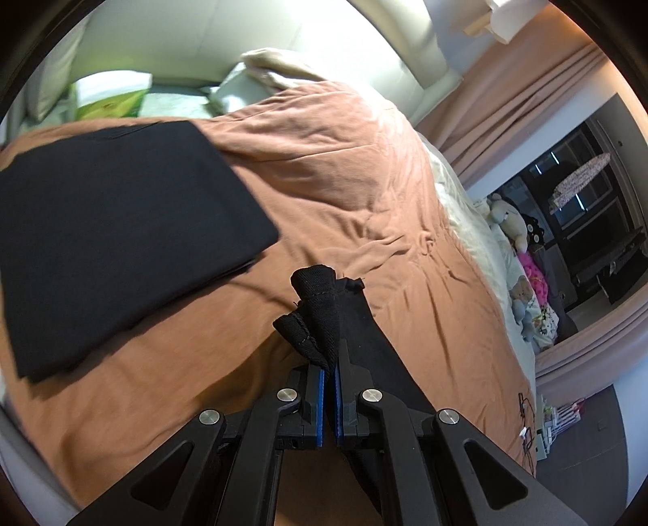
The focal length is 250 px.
Which is more close to camera, the spot at <418, 241> or the spot at <518, 244>? Answer in JSON. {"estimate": "spot at <418, 241>"}
Which one is farther, camera-wise: the spot at <488, 256> or the spot at <398, 321>? Answer in JSON. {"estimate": "spot at <488, 256>"}
Need depth of the spot at <173, 114> from the camera. [centimeters] Answer in JSON. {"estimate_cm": 32.7}
Give me the depth of the spot at <449, 106>. [centimeters] Answer in JSON. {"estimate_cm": 113.2}
What's the camera's distance to the spot at <175, 443> in centimeters? Answer in JSON. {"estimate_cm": 4.9}
So how far is the spot at <449, 106> from the spot at <488, 256> in centimeters? Answer in JSON. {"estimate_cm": 102.3}
